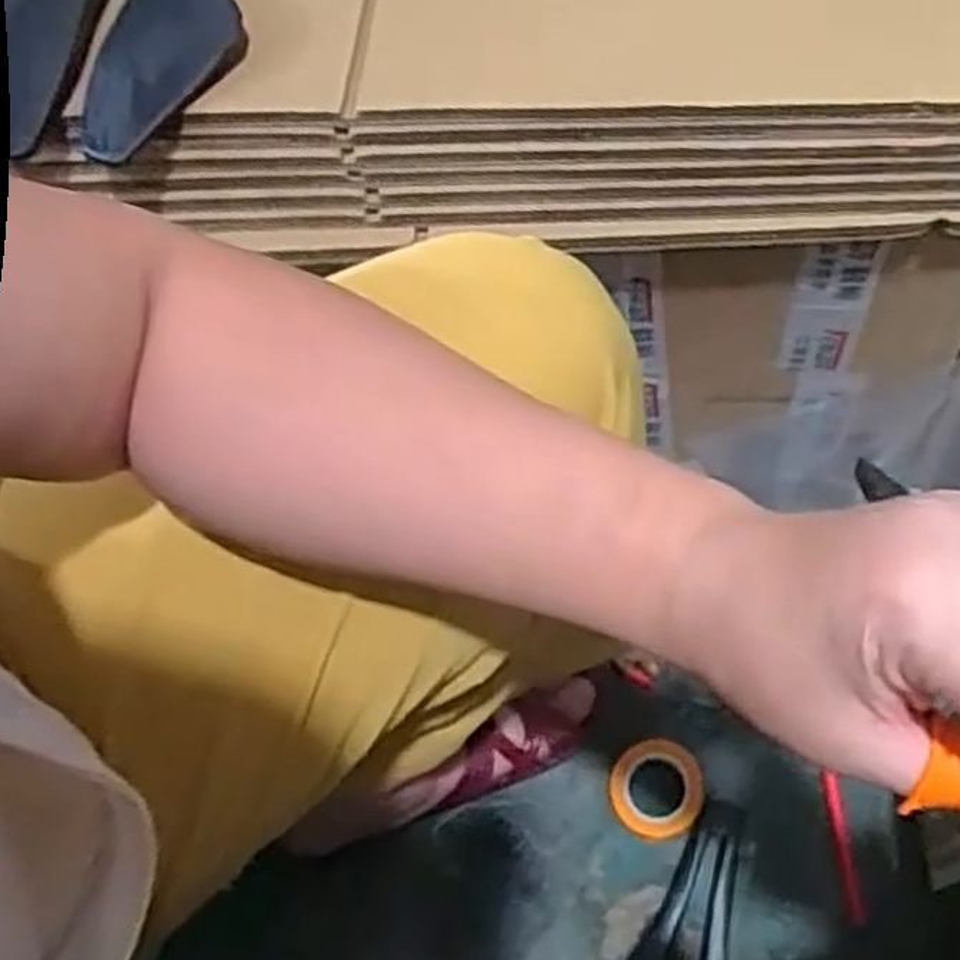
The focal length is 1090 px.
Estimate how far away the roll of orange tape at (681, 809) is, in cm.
73.2
